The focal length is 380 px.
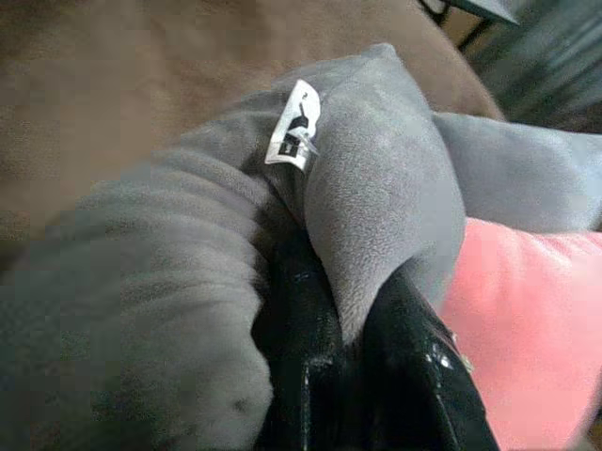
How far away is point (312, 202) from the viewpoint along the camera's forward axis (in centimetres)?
8.3

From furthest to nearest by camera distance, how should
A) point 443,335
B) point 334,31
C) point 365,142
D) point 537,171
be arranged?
point 537,171
point 334,31
point 365,142
point 443,335

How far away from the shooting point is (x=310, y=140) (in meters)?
0.095

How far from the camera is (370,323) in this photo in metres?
0.064

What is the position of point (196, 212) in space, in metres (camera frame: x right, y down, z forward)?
(-0.024, -0.003, 0.088)

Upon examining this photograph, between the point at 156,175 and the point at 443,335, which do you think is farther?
the point at 156,175

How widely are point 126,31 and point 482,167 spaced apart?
38.4cm

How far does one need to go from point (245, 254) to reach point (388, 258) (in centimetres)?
3.1

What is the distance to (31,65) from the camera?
0.181 metres

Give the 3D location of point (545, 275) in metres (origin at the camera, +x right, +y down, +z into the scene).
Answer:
(0.227, 0.046, 0.358)

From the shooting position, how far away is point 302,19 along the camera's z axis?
0.335 meters

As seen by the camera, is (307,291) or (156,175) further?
(156,175)

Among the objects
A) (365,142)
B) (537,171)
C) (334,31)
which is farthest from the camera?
(537,171)

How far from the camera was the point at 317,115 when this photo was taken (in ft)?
0.334

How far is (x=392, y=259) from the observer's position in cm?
7.1

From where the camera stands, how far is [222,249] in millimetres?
80

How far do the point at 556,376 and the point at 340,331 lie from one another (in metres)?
0.397

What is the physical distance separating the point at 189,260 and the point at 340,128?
49mm

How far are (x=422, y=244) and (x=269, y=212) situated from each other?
3.7 centimetres

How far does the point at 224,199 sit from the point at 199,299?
35mm

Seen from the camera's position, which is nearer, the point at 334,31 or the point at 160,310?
the point at 160,310

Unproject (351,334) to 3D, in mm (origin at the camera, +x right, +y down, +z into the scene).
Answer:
(8, 18, 63)

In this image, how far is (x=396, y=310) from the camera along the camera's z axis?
2.46 inches
